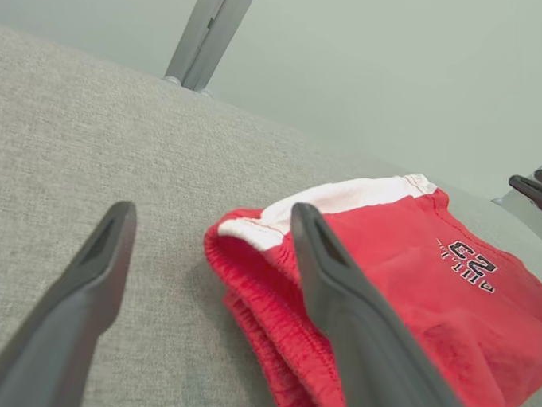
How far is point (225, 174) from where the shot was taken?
0.263 m

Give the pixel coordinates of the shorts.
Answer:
[409, 293]

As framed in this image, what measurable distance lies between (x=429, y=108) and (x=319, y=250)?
2.788 ft

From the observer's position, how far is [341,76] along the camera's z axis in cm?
73.1

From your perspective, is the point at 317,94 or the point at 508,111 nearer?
the point at 317,94

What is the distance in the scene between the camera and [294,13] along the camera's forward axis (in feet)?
2.024

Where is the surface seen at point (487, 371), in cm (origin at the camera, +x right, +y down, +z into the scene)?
(9.8, 7.7, 19.5)

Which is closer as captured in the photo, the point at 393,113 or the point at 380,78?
the point at 380,78

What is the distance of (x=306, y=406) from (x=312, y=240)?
0.284ft

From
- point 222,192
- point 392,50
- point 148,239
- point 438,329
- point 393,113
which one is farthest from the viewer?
point 393,113

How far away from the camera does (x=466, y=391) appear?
0.189 metres

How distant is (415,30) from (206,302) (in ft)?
2.266

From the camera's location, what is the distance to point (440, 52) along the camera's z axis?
0.758 m

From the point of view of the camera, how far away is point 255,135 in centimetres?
33.6

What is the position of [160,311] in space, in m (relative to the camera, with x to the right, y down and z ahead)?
(-0.047, 0.047, 0.163)

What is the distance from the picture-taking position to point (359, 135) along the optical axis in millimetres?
852

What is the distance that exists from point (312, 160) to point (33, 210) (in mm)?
252

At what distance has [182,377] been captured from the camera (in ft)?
0.491
